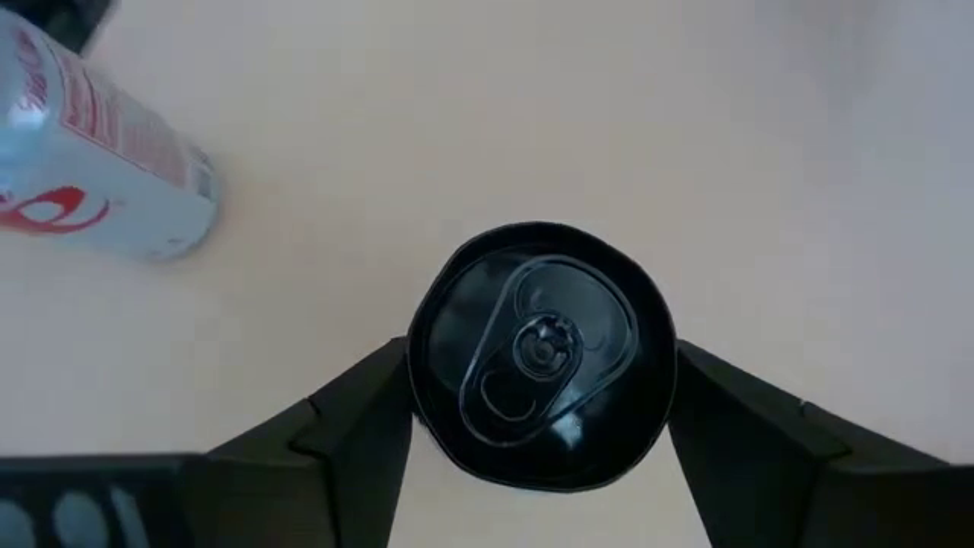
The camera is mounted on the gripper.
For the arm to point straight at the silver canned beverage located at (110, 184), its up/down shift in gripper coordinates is 2.7 cm up.
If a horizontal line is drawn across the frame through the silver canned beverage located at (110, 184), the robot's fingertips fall below it.
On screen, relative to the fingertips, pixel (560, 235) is higher.
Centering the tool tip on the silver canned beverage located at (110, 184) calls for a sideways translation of 14.0 cm to the left.
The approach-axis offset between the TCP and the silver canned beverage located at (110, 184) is 6.9 cm.
